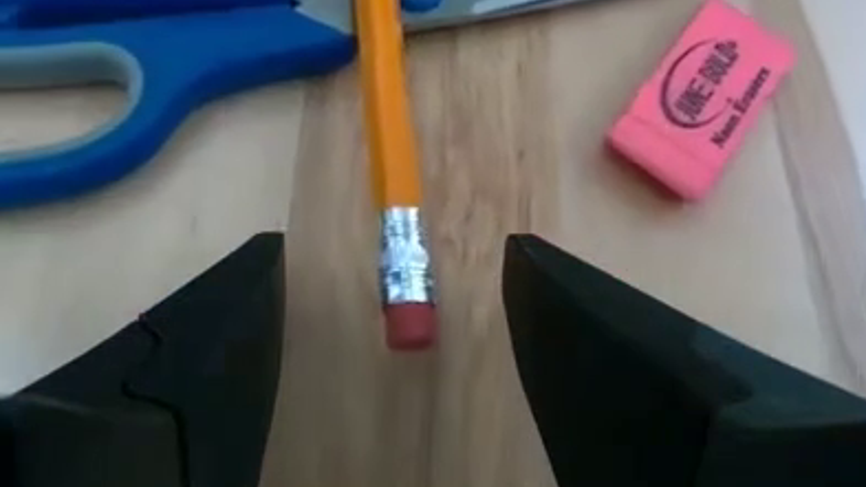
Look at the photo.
What does the pink eraser at (679, 128) measure across, in cm?
Answer:
1.9 cm
Depth comparison between the pink eraser at (679, 128) and the orange pencil at (406, 272): which is farther?
Answer:
the pink eraser
